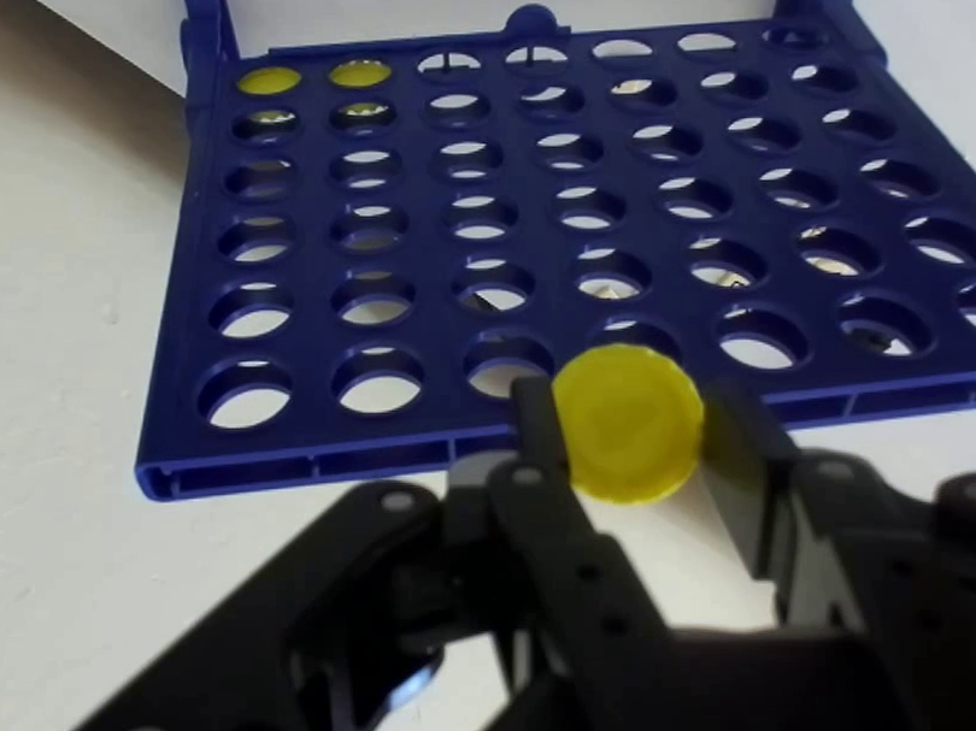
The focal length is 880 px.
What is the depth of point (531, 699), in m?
0.09
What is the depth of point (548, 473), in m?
0.13
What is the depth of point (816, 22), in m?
0.34
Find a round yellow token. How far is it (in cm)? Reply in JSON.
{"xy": [625, 425], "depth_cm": 16.1}
